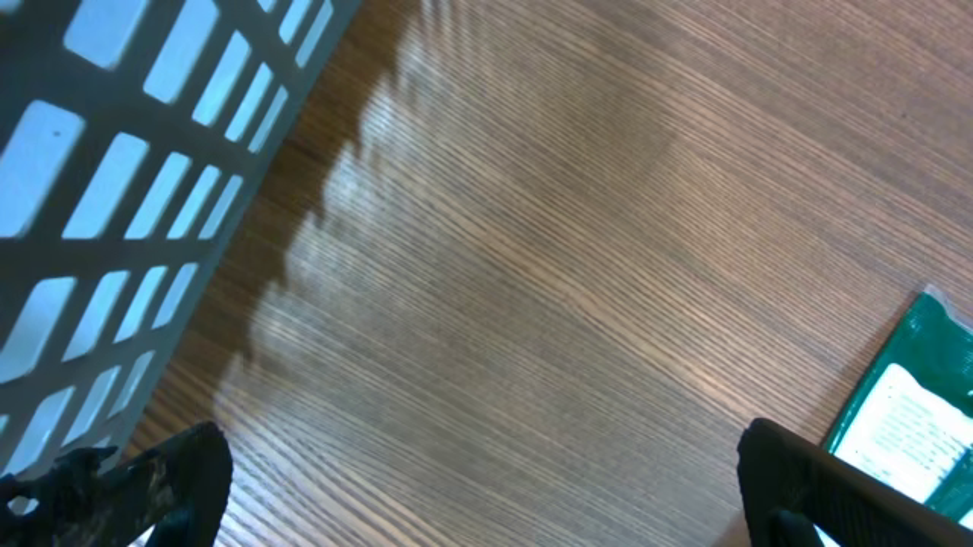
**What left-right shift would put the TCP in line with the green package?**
right by 20.0 cm

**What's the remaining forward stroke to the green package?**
10.8 cm

